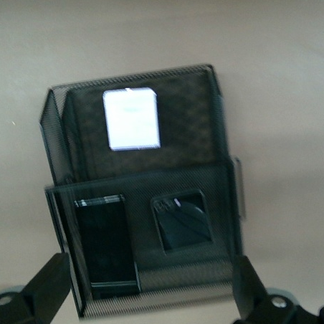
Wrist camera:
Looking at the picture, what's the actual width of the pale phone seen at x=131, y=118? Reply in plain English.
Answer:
I'd say 7.6 cm.
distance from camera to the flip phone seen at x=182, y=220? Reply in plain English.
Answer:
40.0 cm.
